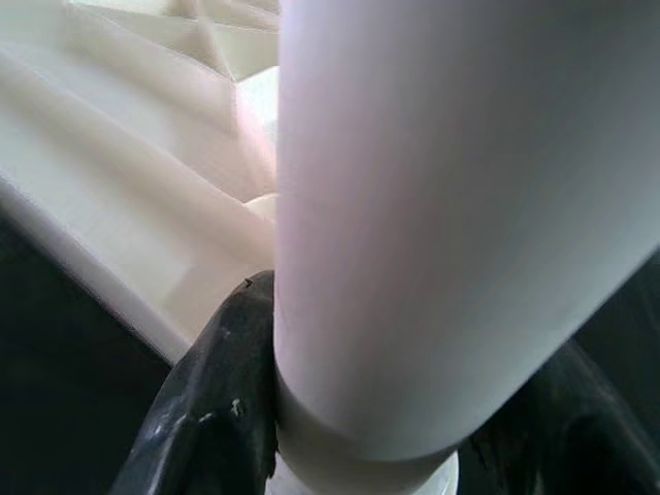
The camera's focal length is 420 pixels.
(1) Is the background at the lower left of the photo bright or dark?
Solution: Very dark
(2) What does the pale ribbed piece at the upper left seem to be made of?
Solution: It seems to be made of molded plastic.
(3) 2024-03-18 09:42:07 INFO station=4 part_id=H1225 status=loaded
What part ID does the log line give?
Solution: The log line gives the part ID as H1225.
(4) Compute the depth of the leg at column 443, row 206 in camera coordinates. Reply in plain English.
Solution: Approximately 5 cm.
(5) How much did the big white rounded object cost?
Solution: Can't tell from the photo
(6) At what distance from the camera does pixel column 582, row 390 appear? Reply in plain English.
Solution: I'd say 6 cm.
